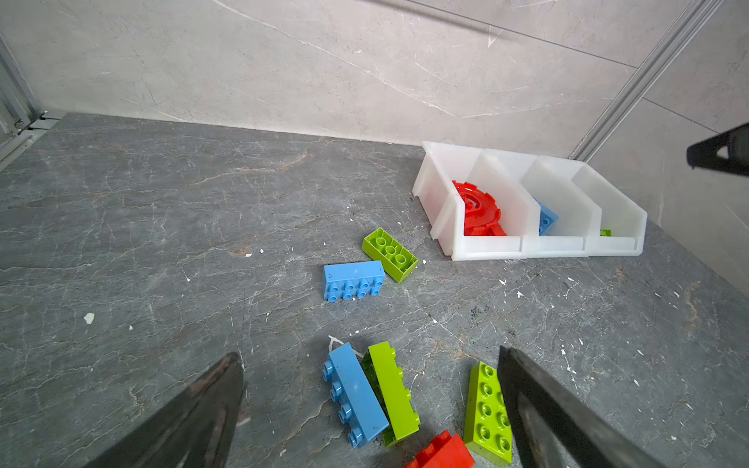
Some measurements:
1. If a waterline drawn on the image rose steadily from its bottom edge, which of the blue lego at (349, 278) or the blue brick at (360, 413) would it reach last?
the blue lego
2. Suppose the gripper picks items starting from the bottom of the frame and working up. Which of the blue brick at (360, 413) or the blue lego at (349, 278) does it pick second?
the blue lego
